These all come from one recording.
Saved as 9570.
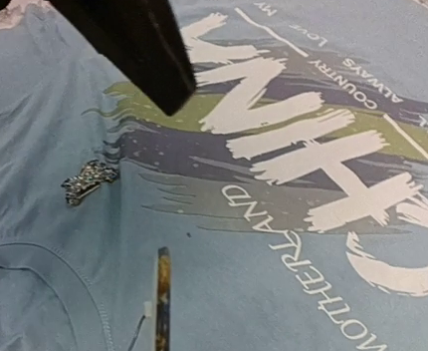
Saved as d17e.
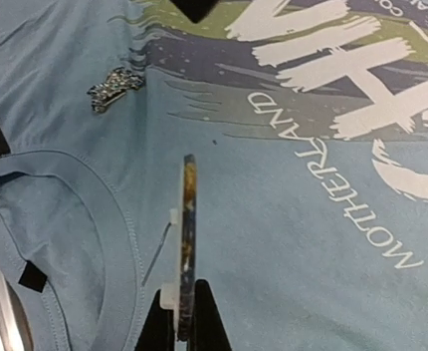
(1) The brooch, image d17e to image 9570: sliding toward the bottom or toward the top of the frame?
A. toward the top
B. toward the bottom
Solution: B
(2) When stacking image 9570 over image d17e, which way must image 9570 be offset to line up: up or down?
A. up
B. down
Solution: A
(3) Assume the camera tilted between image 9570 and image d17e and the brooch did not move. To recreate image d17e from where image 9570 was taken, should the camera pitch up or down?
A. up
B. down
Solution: B
